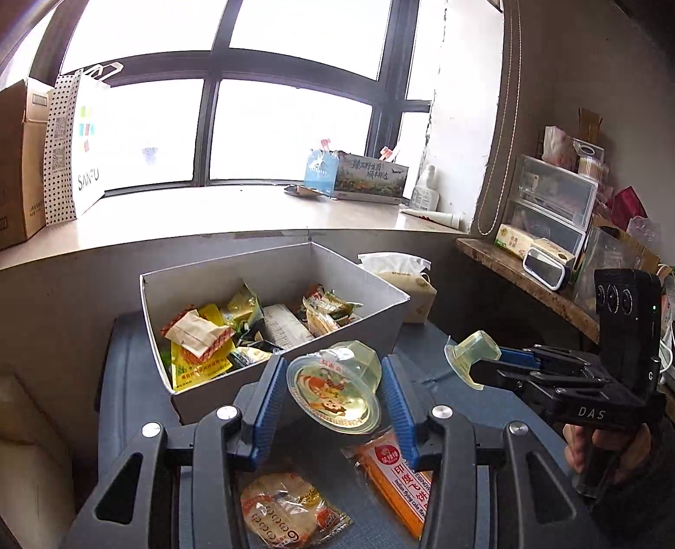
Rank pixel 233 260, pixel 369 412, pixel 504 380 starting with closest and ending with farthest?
pixel 369 412 → pixel 504 380 → pixel 233 260

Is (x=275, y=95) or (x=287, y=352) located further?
(x=275, y=95)

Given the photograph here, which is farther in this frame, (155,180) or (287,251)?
(155,180)

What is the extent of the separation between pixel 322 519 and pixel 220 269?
33.2 cm

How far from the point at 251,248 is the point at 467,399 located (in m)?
0.436

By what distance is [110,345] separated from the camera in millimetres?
298

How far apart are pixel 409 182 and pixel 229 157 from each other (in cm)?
71.9

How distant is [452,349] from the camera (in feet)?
0.617

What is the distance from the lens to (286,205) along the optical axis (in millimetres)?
666

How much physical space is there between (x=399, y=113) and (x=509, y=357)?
1150mm

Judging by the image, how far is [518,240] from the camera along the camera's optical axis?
0.691 m

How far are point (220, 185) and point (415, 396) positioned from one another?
971 millimetres

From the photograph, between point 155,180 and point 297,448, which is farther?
point 155,180

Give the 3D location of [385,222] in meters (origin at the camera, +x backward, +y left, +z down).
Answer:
(-0.662, -0.122, -0.132)

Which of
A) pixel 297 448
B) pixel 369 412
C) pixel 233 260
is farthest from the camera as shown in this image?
pixel 233 260

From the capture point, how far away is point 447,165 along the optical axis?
815 millimetres

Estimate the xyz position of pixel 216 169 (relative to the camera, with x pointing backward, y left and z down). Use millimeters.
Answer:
(-862, 446, -397)

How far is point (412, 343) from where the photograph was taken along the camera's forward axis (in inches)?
17.39

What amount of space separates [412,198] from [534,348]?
2.627 ft

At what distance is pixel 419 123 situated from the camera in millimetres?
952

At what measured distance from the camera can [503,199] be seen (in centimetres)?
79.1

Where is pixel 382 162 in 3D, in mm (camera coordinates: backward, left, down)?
(-861, -154, -392)

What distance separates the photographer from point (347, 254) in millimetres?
570
